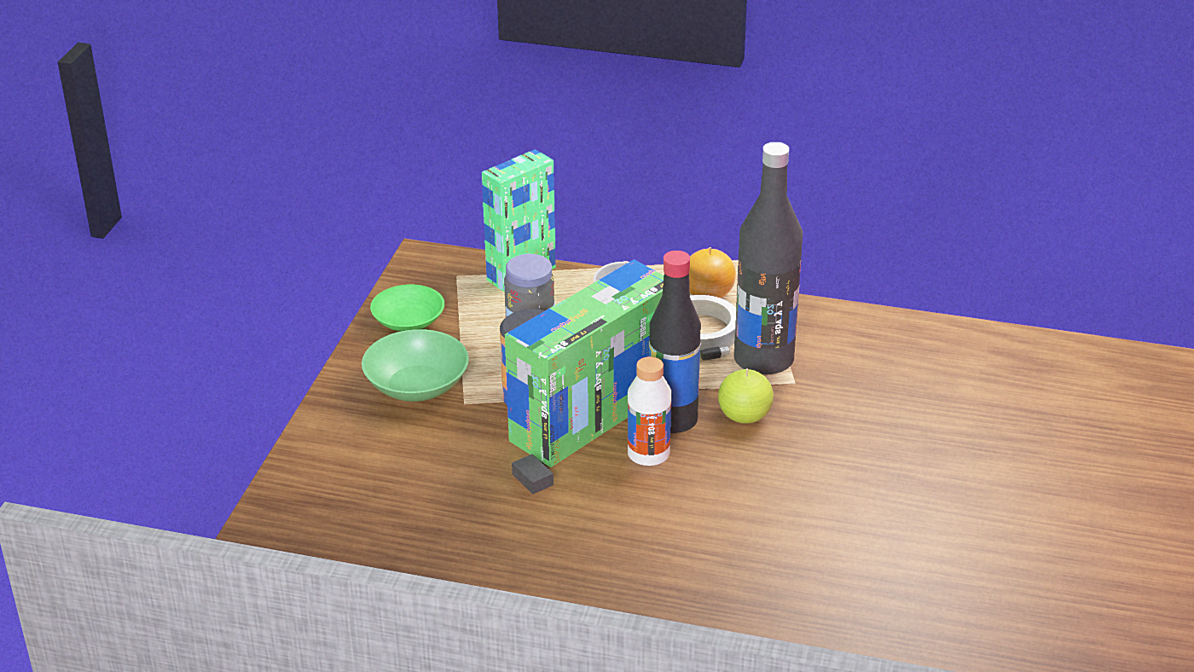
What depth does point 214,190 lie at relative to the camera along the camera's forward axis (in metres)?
4.50

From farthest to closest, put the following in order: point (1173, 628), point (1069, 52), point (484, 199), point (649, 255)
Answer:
point (1069, 52) > point (649, 255) > point (484, 199) > point (1173, 628)

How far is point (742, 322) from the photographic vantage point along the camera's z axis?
7.605ft

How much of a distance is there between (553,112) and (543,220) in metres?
2.36

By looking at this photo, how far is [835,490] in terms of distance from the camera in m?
2.17

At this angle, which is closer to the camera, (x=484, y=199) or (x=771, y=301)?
(x=771, y=301)

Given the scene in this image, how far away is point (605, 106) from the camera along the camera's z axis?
15.846ft

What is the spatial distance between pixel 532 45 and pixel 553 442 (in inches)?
120.58

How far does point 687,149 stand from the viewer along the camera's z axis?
15.254 feet

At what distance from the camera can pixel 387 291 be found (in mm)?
2458

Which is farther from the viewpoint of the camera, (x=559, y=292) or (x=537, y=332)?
(x=559, y=292)

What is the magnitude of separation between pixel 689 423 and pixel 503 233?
380 mm

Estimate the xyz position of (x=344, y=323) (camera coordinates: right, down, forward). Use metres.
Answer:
(-0.542, -0.027, 4.057)

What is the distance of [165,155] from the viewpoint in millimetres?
4638

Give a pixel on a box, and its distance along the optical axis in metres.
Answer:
[518, 212], 2.441 metres

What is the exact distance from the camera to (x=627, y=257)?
13.981 feet

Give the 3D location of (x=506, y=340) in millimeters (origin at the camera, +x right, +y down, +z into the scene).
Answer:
(-104, 5, 2151)

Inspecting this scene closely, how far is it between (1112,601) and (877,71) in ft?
10.25
